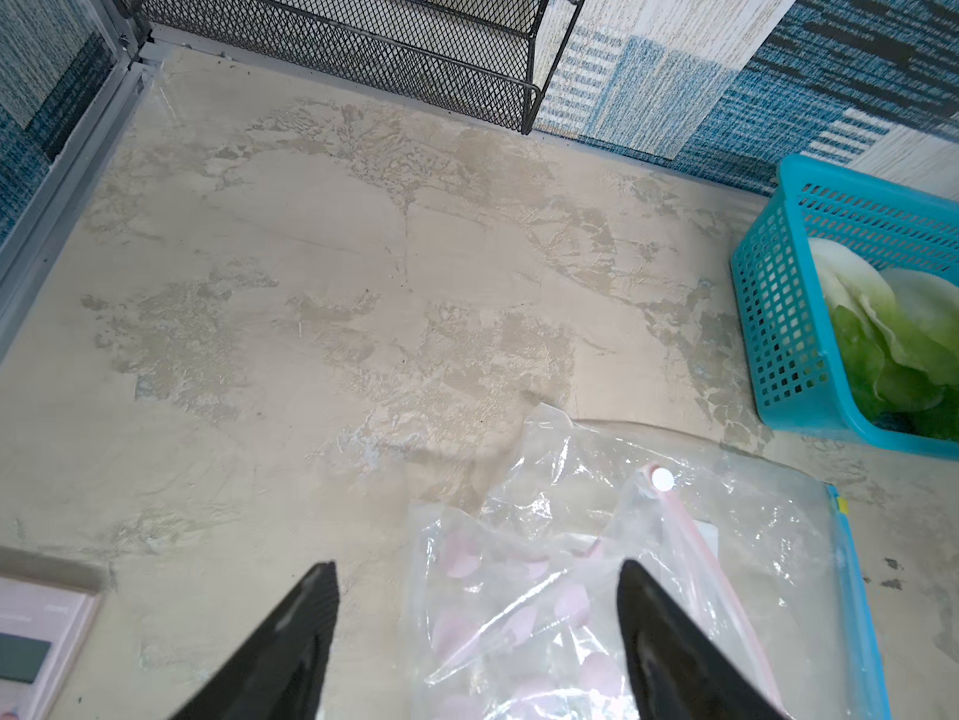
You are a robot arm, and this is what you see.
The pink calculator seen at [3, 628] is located 0.306 m from the end effector's fingertips.
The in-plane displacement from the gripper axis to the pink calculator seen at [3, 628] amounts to 0.262 m left and 0.141 m down.
